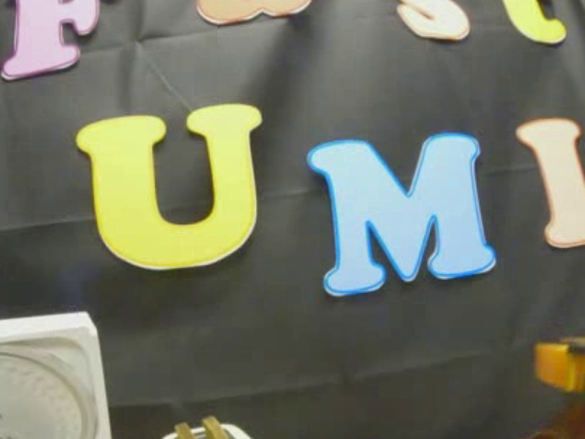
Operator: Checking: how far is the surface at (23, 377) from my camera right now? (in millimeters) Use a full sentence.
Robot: Along the camera's viewing axis, the surface at (23, 377) is 423 millimeters out.
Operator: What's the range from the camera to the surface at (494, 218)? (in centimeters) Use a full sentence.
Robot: Measured from the camera, the surface at (494, 218) is 97.1 centimeters away.
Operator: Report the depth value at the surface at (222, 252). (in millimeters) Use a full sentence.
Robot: The surface at (222, 252) appears at a camera distance of 888 millimeters.
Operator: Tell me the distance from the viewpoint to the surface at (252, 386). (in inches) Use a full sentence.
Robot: The depth of the surface at (252, 386) is 34.3 inches.
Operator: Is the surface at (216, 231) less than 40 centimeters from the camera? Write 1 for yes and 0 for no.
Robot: 0
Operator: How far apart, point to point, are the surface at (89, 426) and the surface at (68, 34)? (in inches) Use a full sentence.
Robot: The actual distance between the surface at (89, 426) and the surface at (68, 34) is close to 37.9 inches.
